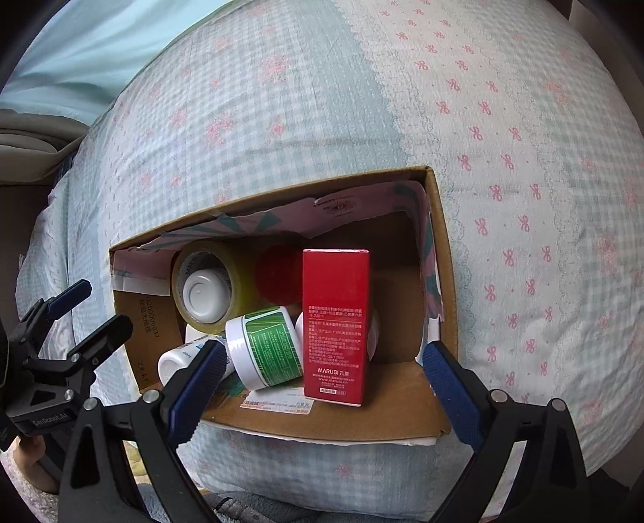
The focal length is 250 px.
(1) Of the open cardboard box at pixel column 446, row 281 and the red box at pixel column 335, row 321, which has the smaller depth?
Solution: the open cardboard box
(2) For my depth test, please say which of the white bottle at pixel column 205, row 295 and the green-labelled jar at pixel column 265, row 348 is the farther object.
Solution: the white bottle
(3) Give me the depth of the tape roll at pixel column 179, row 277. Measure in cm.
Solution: about 23.8 centimetres
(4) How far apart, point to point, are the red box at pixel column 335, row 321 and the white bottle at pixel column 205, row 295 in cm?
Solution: about 14.5 centimetres
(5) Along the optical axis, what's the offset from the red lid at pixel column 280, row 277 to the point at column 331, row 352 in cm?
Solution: about -5.4 centimetres
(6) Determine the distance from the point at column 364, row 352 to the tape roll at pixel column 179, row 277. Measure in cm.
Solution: about 20.9 centimetres
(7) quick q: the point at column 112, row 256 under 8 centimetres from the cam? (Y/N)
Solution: N
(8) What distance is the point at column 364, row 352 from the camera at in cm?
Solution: about 14.7 centimetres
